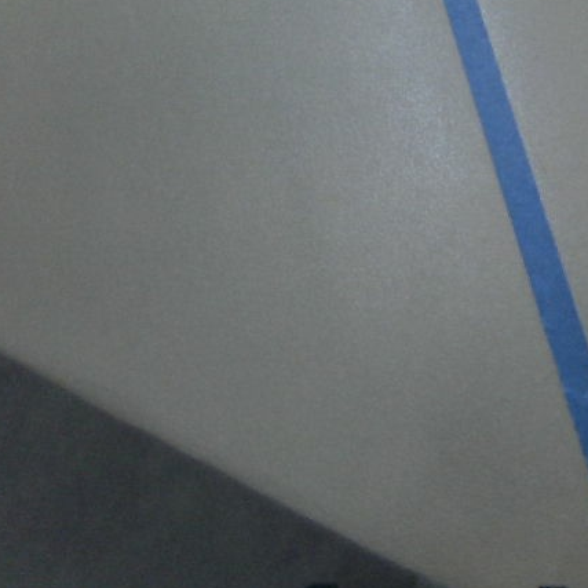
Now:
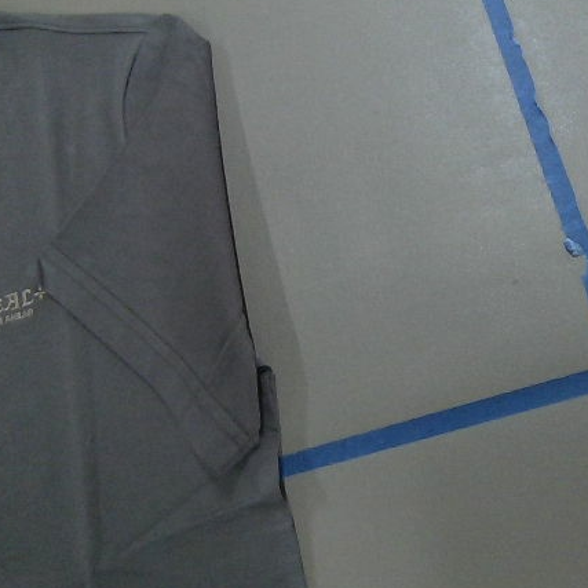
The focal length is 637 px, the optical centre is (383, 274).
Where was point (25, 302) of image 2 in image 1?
out of view
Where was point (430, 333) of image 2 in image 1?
out of view
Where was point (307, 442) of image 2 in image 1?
out of view
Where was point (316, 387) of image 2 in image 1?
out of view
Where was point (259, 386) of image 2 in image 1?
out of view
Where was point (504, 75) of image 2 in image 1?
[581, 481]
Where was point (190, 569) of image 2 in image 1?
out of view
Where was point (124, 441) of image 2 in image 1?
out of view
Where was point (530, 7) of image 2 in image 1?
out of view
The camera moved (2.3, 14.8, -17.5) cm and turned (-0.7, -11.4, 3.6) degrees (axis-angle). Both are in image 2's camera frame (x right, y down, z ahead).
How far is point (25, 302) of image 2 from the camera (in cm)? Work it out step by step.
Same point in image 1: out of view, so can't triangulate
Depth by eye: about 35.2 cm
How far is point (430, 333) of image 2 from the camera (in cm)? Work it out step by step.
Same point in image 1: out of view, so can't triangulate
Depth by eye: about 30.0 cm
